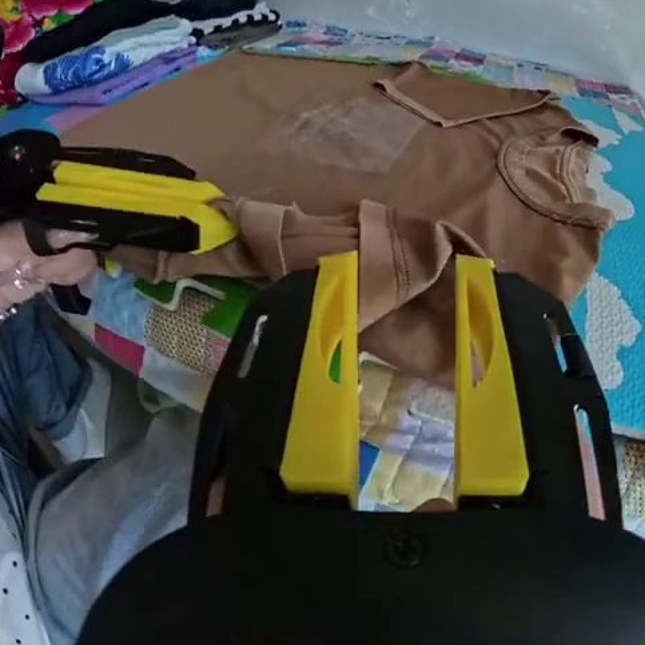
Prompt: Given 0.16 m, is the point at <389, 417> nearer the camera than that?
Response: no

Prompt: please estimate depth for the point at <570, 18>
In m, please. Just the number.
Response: 0.722

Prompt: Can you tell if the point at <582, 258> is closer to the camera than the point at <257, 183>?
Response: yes

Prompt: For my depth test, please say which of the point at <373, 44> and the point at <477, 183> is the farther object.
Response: point at <373, 44>

